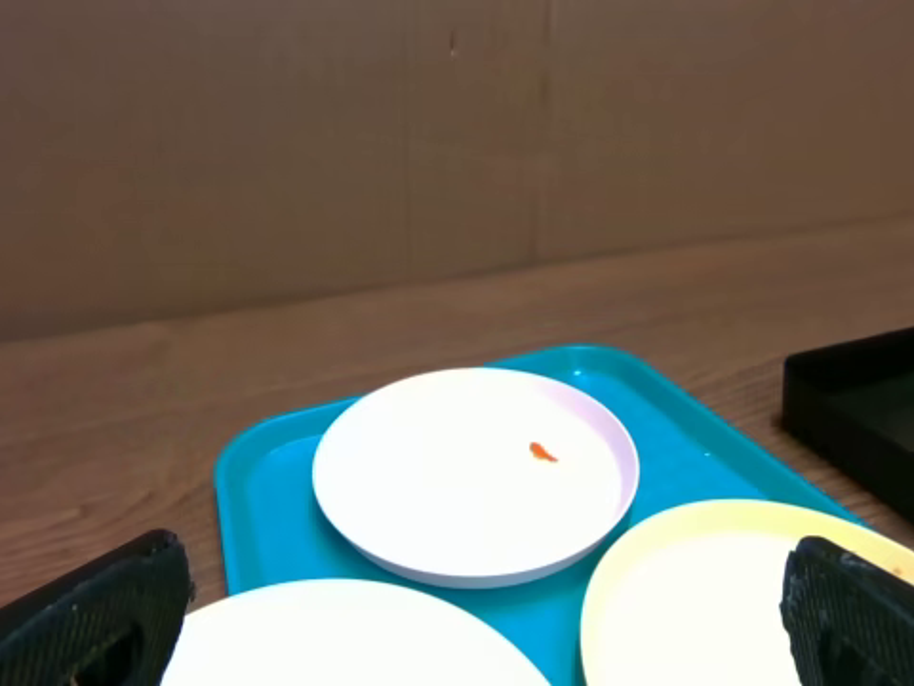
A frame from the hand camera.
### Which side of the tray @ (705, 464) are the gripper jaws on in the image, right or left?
Left

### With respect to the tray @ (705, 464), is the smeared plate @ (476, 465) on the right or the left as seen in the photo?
Left

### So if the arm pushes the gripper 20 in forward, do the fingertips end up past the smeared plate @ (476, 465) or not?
Yes

